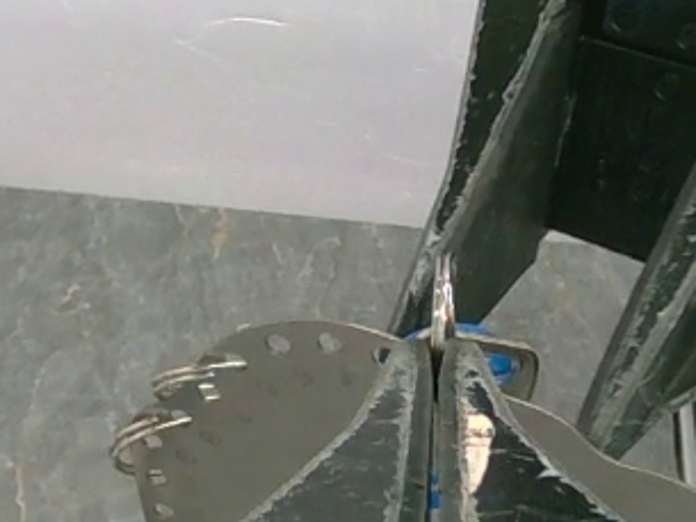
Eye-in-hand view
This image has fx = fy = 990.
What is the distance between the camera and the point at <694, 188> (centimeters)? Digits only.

16.9

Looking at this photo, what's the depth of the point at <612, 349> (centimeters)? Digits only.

16.6

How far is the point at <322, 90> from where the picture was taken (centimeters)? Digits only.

85.3

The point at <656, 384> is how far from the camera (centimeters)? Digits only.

17.2

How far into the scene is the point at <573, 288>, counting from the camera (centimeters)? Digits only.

80.4

